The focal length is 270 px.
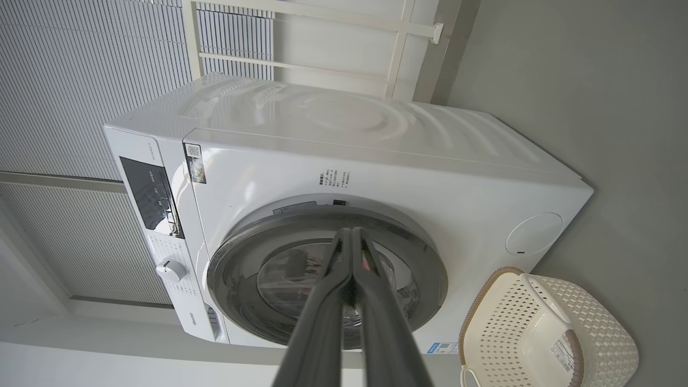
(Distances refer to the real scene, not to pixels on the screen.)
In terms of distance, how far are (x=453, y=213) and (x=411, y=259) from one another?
0.105 meters

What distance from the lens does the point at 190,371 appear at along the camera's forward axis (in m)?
1.248

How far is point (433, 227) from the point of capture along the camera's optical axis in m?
0.466

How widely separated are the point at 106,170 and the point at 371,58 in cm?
139.4

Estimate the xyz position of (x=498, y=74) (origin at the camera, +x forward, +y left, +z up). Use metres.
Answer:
(0.746, -0.443, 0.338)

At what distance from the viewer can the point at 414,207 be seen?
0.440m

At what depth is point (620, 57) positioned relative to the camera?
1.356ft

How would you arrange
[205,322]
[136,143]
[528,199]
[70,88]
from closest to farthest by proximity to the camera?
1. [136,143]
2. [528,199]
3. [205,322]
4. [70,88]

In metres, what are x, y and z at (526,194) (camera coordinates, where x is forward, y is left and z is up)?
(0.431, -0.301, -0.002)

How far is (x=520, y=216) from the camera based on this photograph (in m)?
0.456

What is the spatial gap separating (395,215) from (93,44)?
1.372m

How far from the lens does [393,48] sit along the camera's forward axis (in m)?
1.101

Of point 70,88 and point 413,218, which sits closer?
point 413,218

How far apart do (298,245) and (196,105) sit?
30.4 cm

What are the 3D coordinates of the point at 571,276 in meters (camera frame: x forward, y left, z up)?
(0.475, -0.418, -0.152)

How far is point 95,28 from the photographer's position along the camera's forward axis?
3.220ft

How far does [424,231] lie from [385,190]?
11.1cm

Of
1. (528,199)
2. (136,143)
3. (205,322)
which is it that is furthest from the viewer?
(205,322)

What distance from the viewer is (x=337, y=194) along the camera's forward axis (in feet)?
1.387

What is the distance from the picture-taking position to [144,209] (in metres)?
0.440

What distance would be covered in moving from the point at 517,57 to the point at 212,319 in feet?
3.244

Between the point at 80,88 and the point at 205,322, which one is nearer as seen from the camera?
the point at 205,322
